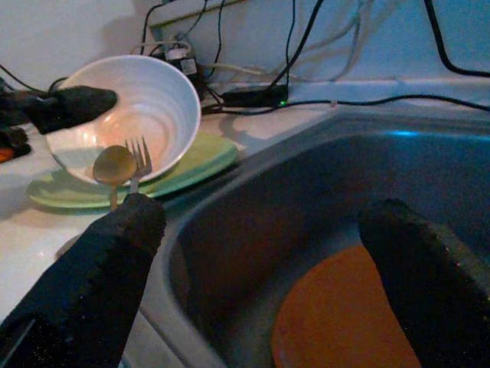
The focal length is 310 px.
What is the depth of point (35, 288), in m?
0.061
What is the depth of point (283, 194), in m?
0.357
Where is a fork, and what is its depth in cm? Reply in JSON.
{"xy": [143, 160], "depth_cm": 32.7}
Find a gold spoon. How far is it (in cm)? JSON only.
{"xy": [115, 166], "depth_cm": 29.8}
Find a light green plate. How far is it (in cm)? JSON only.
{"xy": [57, 189], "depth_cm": 34.2}
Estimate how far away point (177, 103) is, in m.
0.372
